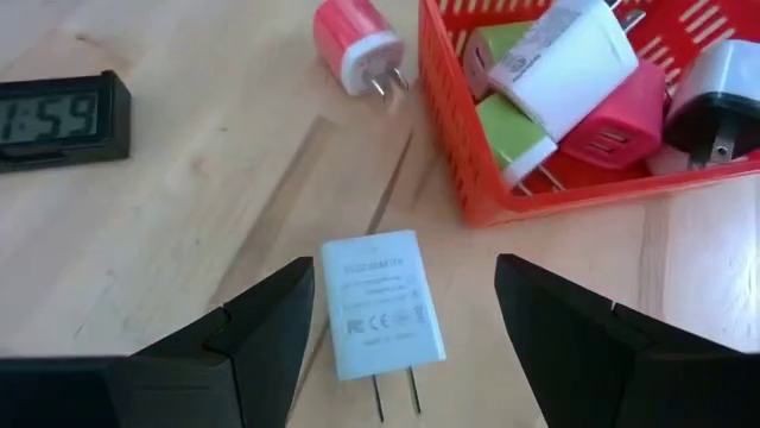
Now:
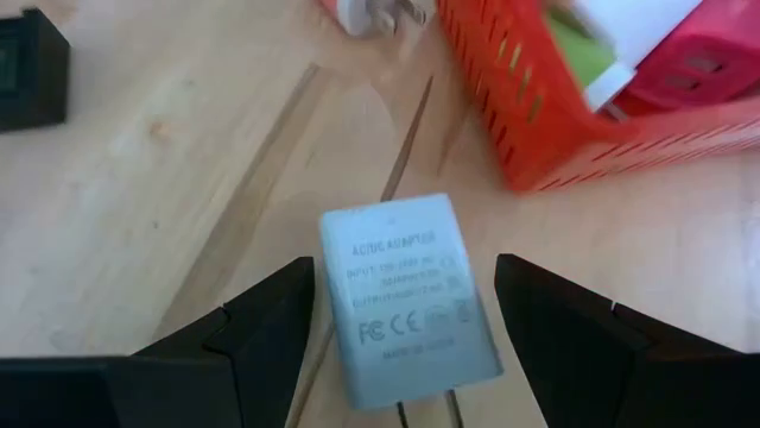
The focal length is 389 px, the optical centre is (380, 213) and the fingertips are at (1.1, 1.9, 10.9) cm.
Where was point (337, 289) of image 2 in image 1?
[332, 297]
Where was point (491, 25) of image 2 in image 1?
[453, 106]
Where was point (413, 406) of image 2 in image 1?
[383, 378]
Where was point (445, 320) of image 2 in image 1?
[407, 320]
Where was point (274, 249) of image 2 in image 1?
[286, 259]
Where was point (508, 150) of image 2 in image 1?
[464, 197]
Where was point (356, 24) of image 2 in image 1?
[355, 87]
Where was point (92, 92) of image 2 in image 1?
[148, 133]
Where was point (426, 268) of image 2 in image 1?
[395, 283]
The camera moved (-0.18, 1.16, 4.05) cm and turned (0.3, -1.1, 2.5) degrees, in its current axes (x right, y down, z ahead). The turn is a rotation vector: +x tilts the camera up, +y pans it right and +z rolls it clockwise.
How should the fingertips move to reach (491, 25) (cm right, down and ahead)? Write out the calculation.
Same point in image 1: (453, 106)
Lens distortion: small
Without the rotation = (453, 106) rotated by (-0.3, 1.1, -2.5) degrees = (456, 105)
Shift in y = 105 - 25 = 80 px
Pixels from centre = 105 - 213 = -108 px
Depth = (focal length * move down - pixels from centre * move ahead) / shift = (389 * 1.16 - (-108) * 4.05) / 80 = (451.24 - (-437.4)) / 80 = 888.64 / 80 = 11.1 cm
Right of the camera = (x - centre x) * depth / focal length = (491 - 380) * 11.1 / 389 = 3.2 cm
Down from the camera = (y - centre y) * depth / focal length = (25 - 213) * 11.1 / 389 = -5.4 cm
Offset = (right, down, depth) - fingertips = (3.2, -5.4, 11.1) - (1.1, 1.9, 10.9) = (2.1, -7.3, 0.2) cm
Between the fingers? no
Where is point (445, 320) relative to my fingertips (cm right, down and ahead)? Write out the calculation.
Same point in image 1: (407, 320)
Lens distortion: small
Without the rotation = (407, 320) rotated by (-0.3, 1.1, -2.5) degrees = (419, 321)
Shift in x = 419 - 445 = -26 px
Pixels from centre = 419 - 380 = 39 px
Depth = (focal length * move right - pixels from centre * move ahead) / shift = (389 * (-0.18) - 39 * 4.05) / (-26) = (-70.02 - 157.95) / (-26) = -227.97 / (-26) = 8.8 cm
Right of the camera = (x - centre x) * depth / focal length = (445 - 380) * 8.8 / 389 = 1.5 cm
Down from the camera = (y - centre y) * depth / focal length = (320 - 213) * 8.8 / 389 = 2.4 cm
Offset = (right, down, depth) - fingertips = (1.5, 2.4, 8.8) - (1.1, 1.9, 10.9) = (0.4, 0.5, -2.1) cm
Between the fingers? yes
